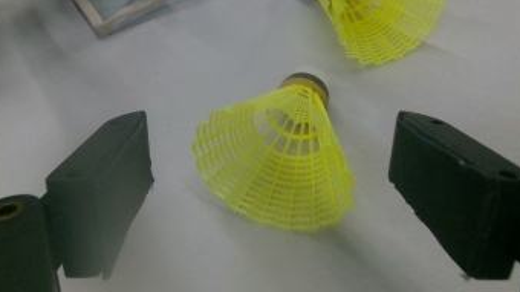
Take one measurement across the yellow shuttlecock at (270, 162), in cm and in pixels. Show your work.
Actual size ≈ 6.0 cm
Edge pixels: (206, 181), (338, 142)
Size in pixels = sqrt((338 - 206)^2 + (181 - 142)^2) = 138 px
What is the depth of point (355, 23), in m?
0.215
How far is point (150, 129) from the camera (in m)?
0.201
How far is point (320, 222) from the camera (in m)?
0.137
